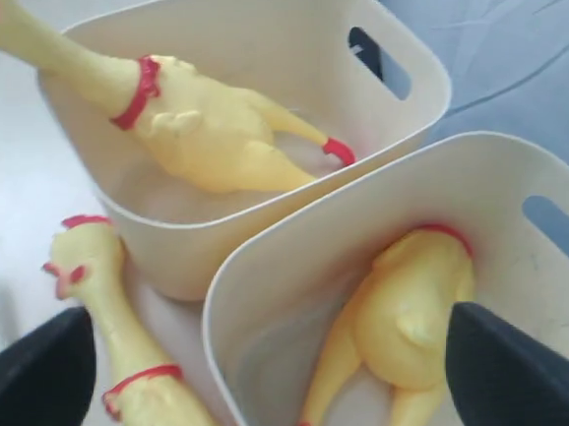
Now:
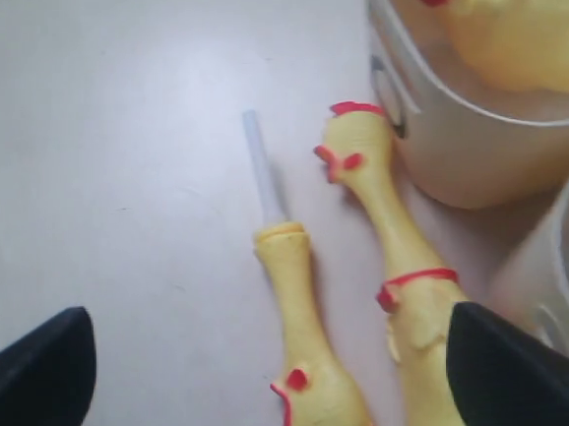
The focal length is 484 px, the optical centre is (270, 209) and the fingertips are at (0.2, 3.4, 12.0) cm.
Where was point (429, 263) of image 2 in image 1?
[148, 363]
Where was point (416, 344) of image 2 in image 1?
out of view
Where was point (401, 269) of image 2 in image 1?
[121, 375]
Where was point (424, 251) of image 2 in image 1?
[146, 352]
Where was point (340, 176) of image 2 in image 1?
[67, 291]
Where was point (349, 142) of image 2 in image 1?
[75, 255]
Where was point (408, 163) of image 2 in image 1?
[137, 266]
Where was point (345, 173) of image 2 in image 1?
[71, 287]
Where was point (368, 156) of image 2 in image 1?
[93, 267]
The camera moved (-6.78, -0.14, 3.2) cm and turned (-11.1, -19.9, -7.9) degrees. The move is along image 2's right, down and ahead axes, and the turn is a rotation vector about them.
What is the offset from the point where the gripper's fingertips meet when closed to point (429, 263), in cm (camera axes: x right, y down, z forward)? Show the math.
Same point in image 1: (148, 363)
Lens distortion: small
Without the rotation = (148, 363) rotated by (11.1, 19.9, 7.9) degrees = (308, 255)
Disparity in x = 308 - 429 = -121 px
Pixels from centre = 308 - 270 = 38 px
Depth = (focal length × move right - pixels from centre × move ahead) / disparity = (484 × (-6.78) - 38 × 3.2) / (-121) = (-3281.52 - 121.6) / (-121) = -3403.12 / (-121) = 28.1 cm
Right of the camera = (x - centre x) × depth / focal length = (429 - 270) × 28.1 / 484 = 9.2 cm
Down from the camera = (y - centre y) × depth / focal length = (263 - 209) × 28.1 / 484 = 3.1 cm
From the fingertips = (right, down, depth) - fingertips = (9.2, 3.1, 28.1) - (0.2, 3.4, 12.0) = (9.0, -0.3, 16.1) cm
Between the fingers? no
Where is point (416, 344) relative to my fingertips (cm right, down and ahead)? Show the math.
Same point in image 1: out of view, so can't triangulate
Depth by eye ≈ 25.9 cm
Right of the camera = (x - centre x) × depth / focal length = (416 - 270) × 25.9 / 484 = 7.8 cm
Down from the camera = (y - centre y) × depth / focal length = (344 - 209) × 25.9 / 484 = 7.2 cm
From the fingertips = (right, down, depth) - fingertips = (7.8, 7.2, 25.9) - (0.2, 3.4, 12.0) = (7.6, 3.8, 13.9) cm
Between the fingers? no
